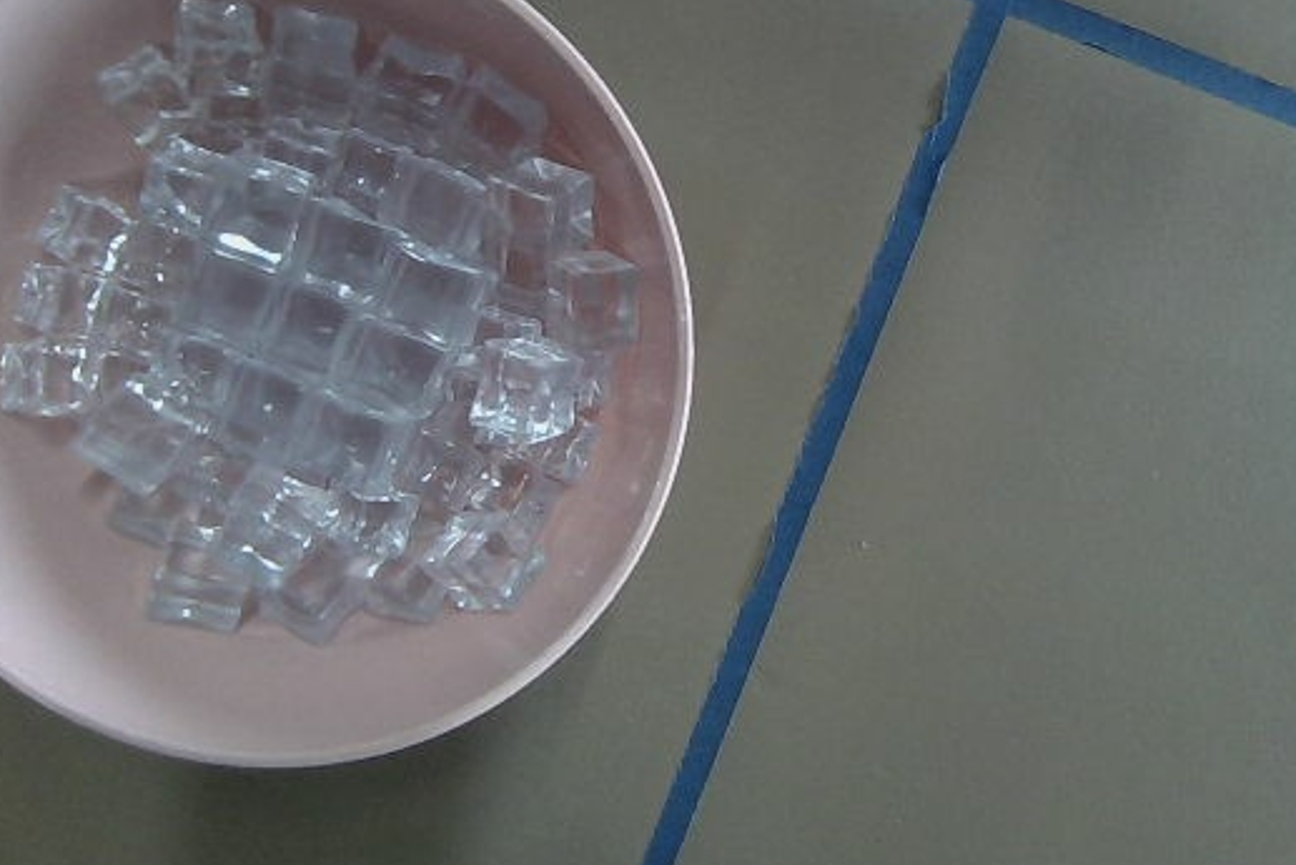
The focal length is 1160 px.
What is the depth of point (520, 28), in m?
0.272
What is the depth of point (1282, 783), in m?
0.382
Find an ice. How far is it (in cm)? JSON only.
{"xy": [527, 374], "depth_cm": 31.9}
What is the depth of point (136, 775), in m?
0.376
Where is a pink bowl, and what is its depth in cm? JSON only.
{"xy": [36, 587], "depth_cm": 30.4}
